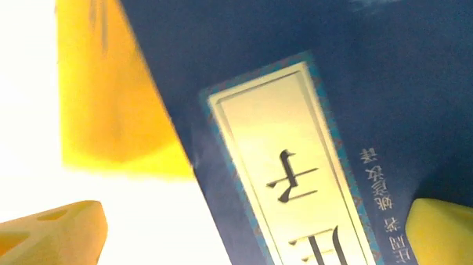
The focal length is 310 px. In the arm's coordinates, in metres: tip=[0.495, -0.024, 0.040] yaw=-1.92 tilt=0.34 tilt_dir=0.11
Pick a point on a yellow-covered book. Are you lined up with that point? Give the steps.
Yellow-covered book: pixel (102, 68)
Spot straight below the gripper: (256, 213)
Offset right in the image: about -0.057 m
Offset up in the image: about 0.044 m
Image right, in the arm's axes = (cos(yaw), sin(yaw)) = (cos(-1.92), sin(-1.92)) = (-0.342, -0.940)
Image up, in the arm's axes = (-sin(yaw), cos(yaw)) = (0.940, -0.342)
Move = offset right * image right + offset up * image up = -0.057 * (-0.342, -0.940) + 0.044 * (0.940, -0.342) = (0.061, 0.039) m
Goal = tip + move = (0.495, -0.024) + (0.061, 0.039) = (0.556, 0.015) m
Length of the move = sqrt(0.061^2 + 0.039^2) = 0.072 m
Lined up (within 0.02 m)? 0.072 >= 0.02, so no
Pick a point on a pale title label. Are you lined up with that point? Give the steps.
Pale title label: pixel (270, 118)
Spot straight below the gripper: (256, 213)
Offset right in the image: about 0.004 m
Offset up in the image: about 0.030 m
Image right, in the arm's axes = (cos(yaw), sin(yaw)) = (cos(-1.92), sin(-1.92)) = (-0.342, -0.940)
Image up, in the arm's axes = (-sin(yaw), cos(yaw)) = (0.940, -0.342)
Move = offset right * image right + offset up * image up = 0.004 * (-0.342, -0.940) + 0.030 * (0.940, -0.342) = (0.027, -0.014) m
Goal = tip + move = (0.495, -0.024) + (0.027, -0.014) = (0.522, -0.038) m
Length of the move = sqrt(0.027^2 + (-0.014)^2) = 0.030 m
Lined up (within 0.02 m)? 0.030 >= 0.02, so no
